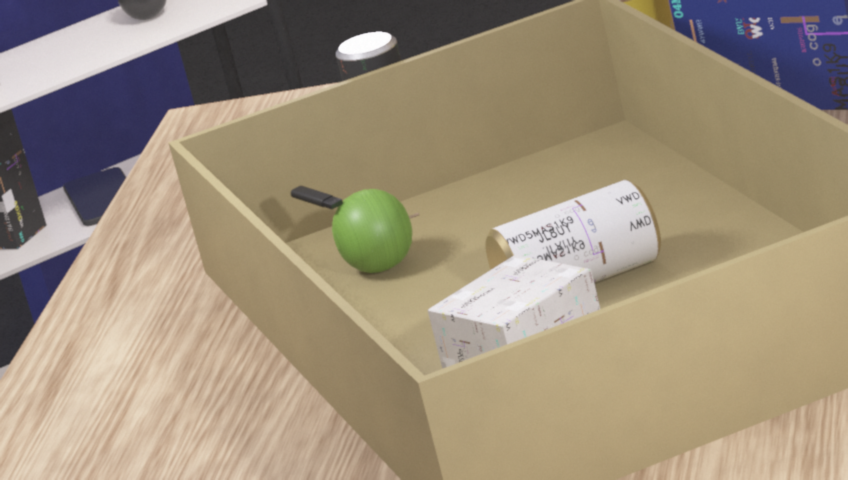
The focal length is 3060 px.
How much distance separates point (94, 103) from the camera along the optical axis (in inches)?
178.55

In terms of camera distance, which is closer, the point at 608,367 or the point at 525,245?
the point at 608,367

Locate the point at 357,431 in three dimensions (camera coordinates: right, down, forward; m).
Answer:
(-0.048, 0.139, 2.224)

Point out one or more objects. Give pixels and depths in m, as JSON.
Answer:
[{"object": "USB stick", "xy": [315, 197], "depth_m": 2.474}]

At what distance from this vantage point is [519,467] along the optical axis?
2041 millimetres

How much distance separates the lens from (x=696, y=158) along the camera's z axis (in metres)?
2.531

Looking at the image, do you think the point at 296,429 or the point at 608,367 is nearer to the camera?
the point at 608,367

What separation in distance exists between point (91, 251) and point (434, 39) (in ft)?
10.027

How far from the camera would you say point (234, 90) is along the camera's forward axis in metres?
3.825

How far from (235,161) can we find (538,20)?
0.288m

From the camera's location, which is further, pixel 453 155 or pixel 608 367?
pixel 453 155

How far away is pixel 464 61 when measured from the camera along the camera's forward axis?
2.596 metres

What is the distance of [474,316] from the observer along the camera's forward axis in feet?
7.224

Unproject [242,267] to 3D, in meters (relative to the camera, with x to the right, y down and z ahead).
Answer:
(-0.143, 0.022, 2.417)

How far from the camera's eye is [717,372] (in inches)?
81.64

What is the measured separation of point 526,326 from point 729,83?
325mm

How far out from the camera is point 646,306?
2.039m

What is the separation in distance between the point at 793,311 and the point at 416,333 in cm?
37.8
